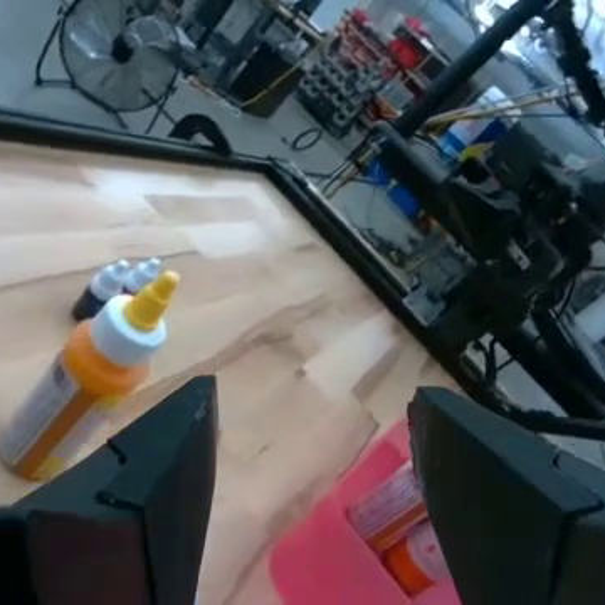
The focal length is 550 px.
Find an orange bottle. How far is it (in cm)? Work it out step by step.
Pixel: (94, 372)
Opposite edges: (65, 347), (121, 397)
Span in the image = √((121 - 65)² + (397 - 347)²) = 75 px
True span ≈ 3.1 cm
Depth = focal length · true span / span in the image = 550 · 3.1 / 75 = 22.7 cm
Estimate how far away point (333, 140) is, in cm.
406.4
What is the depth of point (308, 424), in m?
0.454
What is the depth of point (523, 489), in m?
0.065
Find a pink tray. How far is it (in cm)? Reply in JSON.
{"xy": [326, 570], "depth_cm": 29.0}
